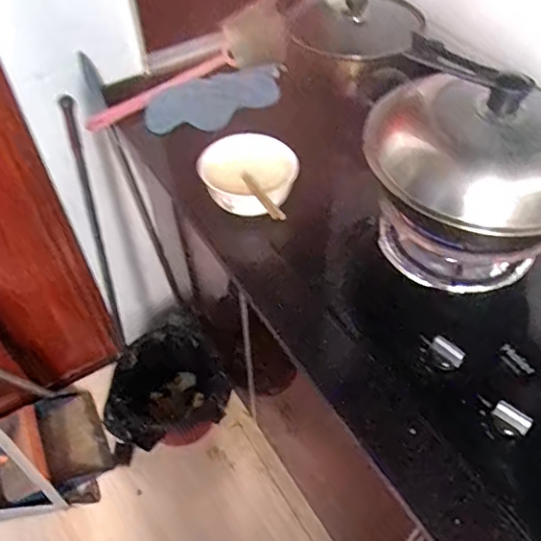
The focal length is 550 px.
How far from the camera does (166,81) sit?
3.374 ft

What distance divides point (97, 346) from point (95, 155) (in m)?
0.687

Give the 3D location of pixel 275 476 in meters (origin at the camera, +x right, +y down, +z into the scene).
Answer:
(0.014, 0.557, 1.488)

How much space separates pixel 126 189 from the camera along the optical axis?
4.177 ft

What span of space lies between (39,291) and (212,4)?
0.748 meters

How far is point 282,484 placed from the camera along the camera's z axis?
1511mm

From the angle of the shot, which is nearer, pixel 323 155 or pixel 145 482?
pixel 323 155

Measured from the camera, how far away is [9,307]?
50.20 inches

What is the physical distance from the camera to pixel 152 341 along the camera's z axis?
140.2cm

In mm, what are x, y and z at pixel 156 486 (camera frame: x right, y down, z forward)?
(-301, 574, 1458)

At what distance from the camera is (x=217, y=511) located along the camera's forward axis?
150.1cm

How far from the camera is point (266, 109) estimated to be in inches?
43.87

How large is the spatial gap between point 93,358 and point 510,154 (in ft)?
4.098

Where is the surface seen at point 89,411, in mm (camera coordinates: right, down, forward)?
(-499, 388, 1519)

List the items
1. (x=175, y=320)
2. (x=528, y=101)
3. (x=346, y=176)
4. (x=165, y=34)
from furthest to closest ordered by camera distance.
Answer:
1. (x=175, y=320)
2. (x=346, y=176)
3. (x=165, y=34)
4. (x=528, y=101)

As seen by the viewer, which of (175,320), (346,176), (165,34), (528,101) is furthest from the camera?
(175,320)

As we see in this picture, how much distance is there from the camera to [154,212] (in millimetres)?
1368

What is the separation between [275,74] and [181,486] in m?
1.071

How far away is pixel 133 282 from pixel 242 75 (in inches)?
28.82

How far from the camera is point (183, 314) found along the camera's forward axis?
4.609ft

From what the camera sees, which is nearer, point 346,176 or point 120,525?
point 346,176

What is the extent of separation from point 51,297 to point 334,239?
69.5 cm

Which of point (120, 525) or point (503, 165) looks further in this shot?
point (120, 525)
